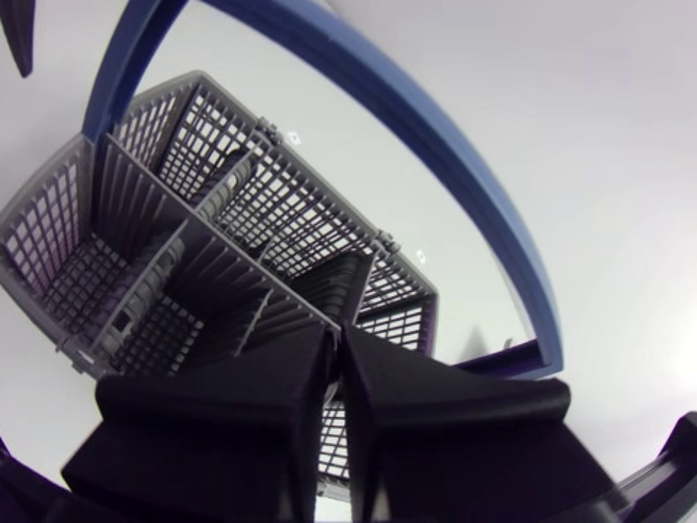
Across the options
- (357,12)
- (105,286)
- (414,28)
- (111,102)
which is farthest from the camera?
(357,12)

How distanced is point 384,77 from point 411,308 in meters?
0.199

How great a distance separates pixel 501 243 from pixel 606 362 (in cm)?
81.8

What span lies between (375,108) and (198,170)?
0.173 metres

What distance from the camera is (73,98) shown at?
0.612ft

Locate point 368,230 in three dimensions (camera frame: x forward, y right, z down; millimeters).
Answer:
(206, 12, -19)

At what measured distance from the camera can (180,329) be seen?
0.668 feet

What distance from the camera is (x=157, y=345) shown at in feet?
0.622

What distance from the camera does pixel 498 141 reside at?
1.905 ft

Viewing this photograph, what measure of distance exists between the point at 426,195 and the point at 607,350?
0.588 meters

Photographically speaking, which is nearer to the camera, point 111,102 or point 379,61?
point 379,61

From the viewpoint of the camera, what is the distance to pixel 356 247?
0.721ft

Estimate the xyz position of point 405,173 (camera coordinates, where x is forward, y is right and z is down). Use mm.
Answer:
(518, 94, -142)

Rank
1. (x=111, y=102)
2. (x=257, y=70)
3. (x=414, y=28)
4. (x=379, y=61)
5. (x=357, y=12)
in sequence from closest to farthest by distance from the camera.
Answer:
(x=379, y=61), (x=111, y=102), (x=257, y=70), (x=414, y=28), (x=357, y=12)

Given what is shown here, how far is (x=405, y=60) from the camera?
0.608 metres

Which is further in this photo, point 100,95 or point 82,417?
point 82,417

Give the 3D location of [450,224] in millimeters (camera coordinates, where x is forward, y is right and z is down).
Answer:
(569, 183, -65)

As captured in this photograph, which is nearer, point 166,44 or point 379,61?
point 379,61

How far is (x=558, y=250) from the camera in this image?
592 mm

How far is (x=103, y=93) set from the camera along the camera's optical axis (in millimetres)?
83

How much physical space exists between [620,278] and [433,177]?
0.468m

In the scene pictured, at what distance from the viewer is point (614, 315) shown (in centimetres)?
55.4

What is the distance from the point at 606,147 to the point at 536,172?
16.2 cm
